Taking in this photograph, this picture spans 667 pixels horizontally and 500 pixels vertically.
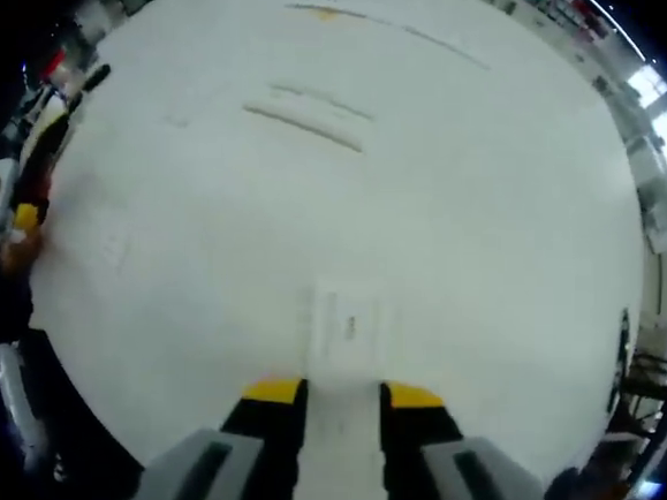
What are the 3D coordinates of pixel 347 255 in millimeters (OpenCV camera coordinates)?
(6, 2, 107)

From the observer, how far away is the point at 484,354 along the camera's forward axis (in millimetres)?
96

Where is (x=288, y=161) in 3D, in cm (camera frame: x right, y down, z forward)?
(-2.3, -4.5, 11.6)

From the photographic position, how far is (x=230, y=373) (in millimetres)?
97

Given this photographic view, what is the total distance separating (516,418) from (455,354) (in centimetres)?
7.0

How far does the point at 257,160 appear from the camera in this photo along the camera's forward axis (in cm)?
11.6

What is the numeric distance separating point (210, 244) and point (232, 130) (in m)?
0.068

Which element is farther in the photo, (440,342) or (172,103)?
(172,103)

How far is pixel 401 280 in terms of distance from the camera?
10.5 cm

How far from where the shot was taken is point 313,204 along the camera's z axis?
0.112 m

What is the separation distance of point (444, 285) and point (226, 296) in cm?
10.2

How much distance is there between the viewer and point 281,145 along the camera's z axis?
118 mm

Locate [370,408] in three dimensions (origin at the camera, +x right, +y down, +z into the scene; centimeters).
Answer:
(1.7, 7.2, 9.3)

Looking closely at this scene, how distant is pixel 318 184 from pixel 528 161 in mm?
157

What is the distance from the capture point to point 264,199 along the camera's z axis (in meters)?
0.112

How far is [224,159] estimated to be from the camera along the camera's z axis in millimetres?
117

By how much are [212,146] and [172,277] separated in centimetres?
7.5

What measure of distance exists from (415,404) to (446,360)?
28 mm

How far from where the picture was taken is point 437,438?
0.184 feet
